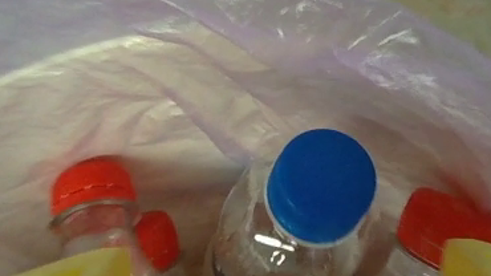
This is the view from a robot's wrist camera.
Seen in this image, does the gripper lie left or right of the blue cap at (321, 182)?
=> Left.
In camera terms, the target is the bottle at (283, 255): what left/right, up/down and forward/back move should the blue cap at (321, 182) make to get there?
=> 1.1 centimeters left, 2.9 centimeters down and 2.3 centimeters forward.
